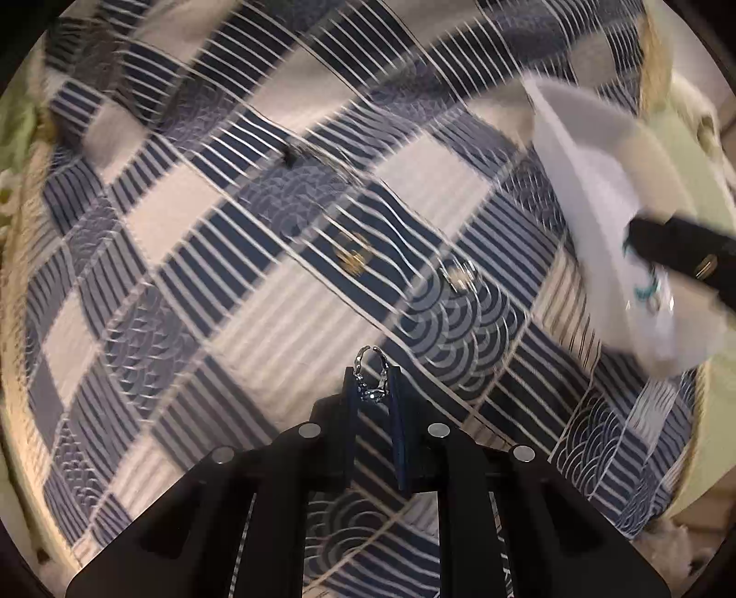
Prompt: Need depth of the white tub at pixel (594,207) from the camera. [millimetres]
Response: 127 mm

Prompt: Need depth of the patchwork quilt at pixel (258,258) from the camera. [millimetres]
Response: 166 mm

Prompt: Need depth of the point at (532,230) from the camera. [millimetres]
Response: 190 mm

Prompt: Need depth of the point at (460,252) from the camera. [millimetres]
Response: 177 mm

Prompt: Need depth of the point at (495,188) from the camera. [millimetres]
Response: 196 mm

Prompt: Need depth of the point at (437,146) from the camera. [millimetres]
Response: 201 mm

